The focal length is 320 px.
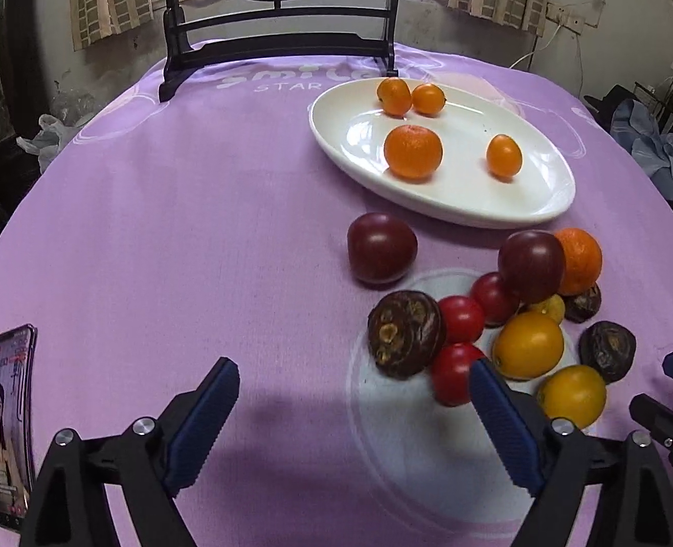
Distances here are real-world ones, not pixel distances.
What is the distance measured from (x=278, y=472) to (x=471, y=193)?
0.775ft

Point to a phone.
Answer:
(7,422)

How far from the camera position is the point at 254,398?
145 millimetres

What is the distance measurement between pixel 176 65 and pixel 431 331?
0.527 meters

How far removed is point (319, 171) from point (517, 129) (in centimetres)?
23.9

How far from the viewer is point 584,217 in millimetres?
237

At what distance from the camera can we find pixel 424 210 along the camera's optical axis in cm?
19.4

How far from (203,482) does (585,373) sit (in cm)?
19.9

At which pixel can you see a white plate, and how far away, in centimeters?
(536, 196), 23.7 centimeters

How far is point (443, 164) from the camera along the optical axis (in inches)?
10.12

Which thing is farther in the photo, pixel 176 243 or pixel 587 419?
pixel 176 243

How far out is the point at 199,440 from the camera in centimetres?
7.6

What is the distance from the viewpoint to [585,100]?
0.877 m

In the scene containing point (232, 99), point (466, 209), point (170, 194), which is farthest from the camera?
point (232, 99)

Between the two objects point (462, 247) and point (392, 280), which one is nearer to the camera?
point (392, 280)

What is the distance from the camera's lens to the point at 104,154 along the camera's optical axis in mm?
268

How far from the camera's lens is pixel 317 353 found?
0.529 feet

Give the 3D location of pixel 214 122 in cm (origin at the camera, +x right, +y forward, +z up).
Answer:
(-13.6, 30.0, 16.6)

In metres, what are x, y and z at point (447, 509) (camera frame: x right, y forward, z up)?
(0.051, 0.111, -0.112)
